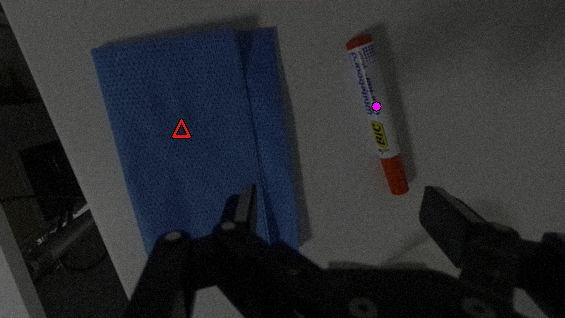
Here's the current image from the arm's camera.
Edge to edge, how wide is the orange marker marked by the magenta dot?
Around 1.9 centimetres
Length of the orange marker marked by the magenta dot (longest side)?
Around 13.6 centimetres
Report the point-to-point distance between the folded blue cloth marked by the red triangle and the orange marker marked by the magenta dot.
Around 15.4 centimetres
